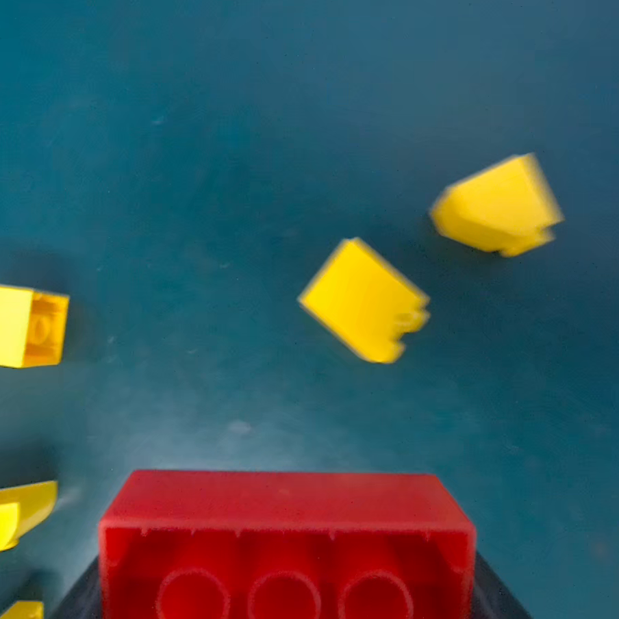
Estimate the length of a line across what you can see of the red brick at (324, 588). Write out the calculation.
Real span ≈ 5.6 cm
Edges: (102, 583), (470, 592)
Span in the image = √((470 − 102)² + (592 − 583)²) = 368 px
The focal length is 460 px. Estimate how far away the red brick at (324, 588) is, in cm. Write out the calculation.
Depth = focal length × real span / span in the image = 460 × 5.6 / 368 = 7.0 cm
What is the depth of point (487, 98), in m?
0.223
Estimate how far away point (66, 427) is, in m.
0.230
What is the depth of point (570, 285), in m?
0.213
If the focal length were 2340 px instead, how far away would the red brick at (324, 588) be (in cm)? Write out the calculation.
Depth = focal length × real span / span in the image = 2340 × 5.6 / 368 = 35.6 cm
